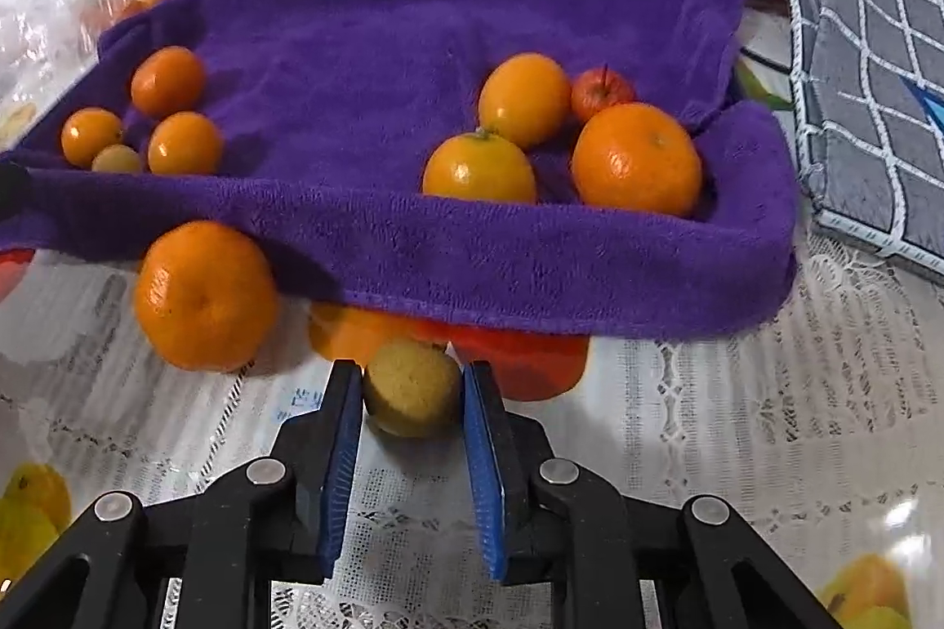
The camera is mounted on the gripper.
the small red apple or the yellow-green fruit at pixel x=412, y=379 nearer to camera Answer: The yellow-green fruit.
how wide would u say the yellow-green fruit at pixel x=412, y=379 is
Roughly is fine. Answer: ~1 inch.
